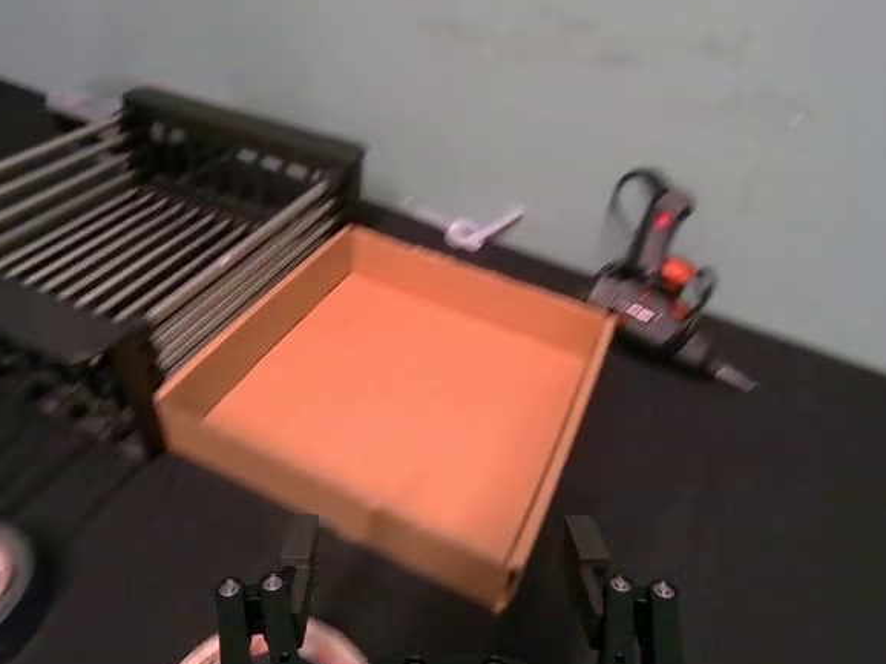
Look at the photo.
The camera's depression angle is 41 degrees.
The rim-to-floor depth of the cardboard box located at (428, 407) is 3.7 centimetres.
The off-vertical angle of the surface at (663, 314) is 55 degrees.
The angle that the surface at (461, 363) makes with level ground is 1 degree.
